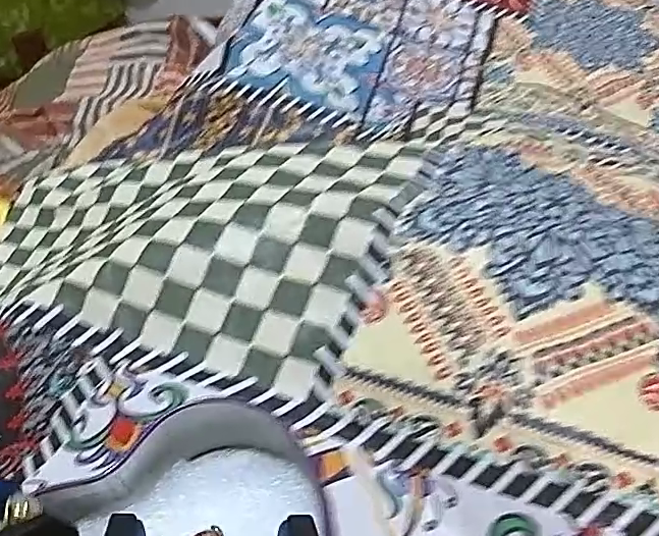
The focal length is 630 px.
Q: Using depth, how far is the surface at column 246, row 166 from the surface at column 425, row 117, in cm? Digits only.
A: 20.4
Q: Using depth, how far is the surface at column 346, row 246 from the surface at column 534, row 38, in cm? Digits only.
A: 39.5
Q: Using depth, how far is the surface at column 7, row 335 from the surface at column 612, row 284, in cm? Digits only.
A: 24.0
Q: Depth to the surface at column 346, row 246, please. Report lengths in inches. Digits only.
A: 9.5
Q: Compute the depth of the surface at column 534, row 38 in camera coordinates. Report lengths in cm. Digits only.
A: 52.6
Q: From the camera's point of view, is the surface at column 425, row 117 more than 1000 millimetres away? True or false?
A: False
